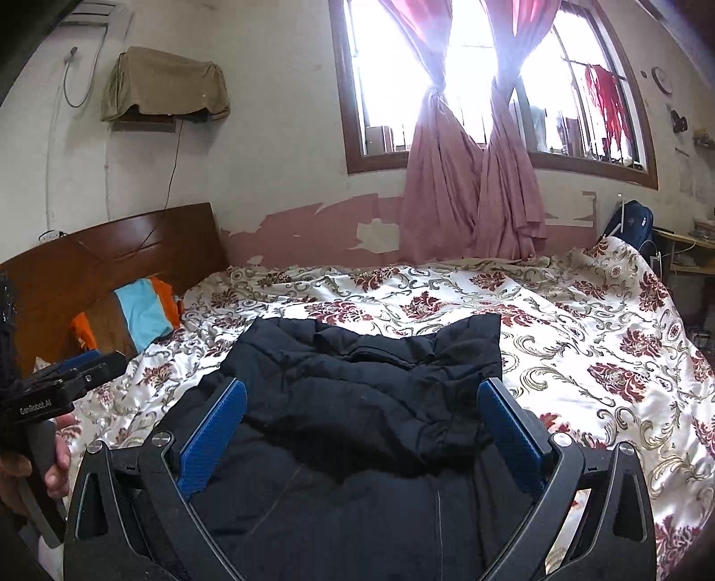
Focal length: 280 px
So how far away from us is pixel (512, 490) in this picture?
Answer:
It's roughly 18.8 centimetres from the lens.
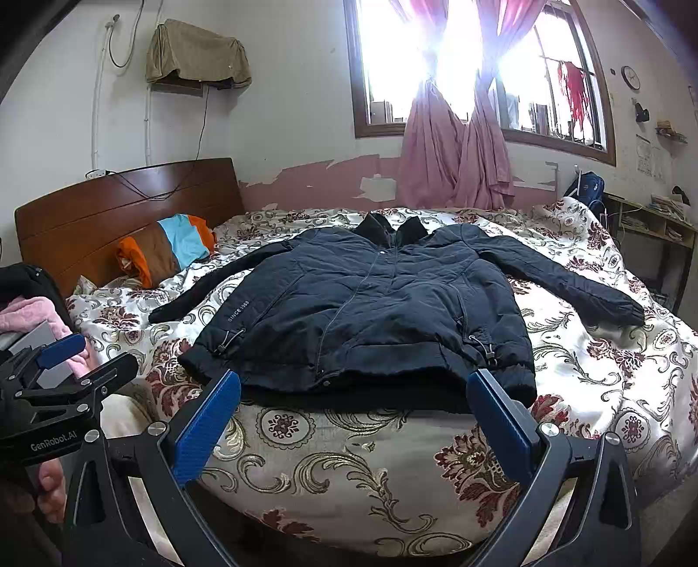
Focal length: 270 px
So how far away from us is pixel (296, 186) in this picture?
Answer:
It's roughly 161.1 centimetres from the lens.
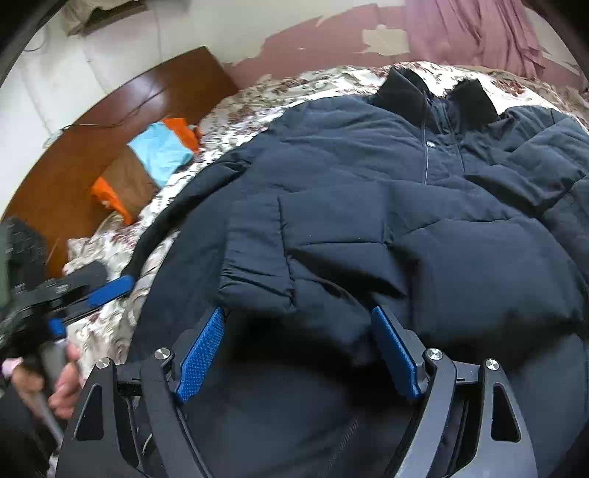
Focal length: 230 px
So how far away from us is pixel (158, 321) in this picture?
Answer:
It's roughly 17.5 centimetres from the lens.
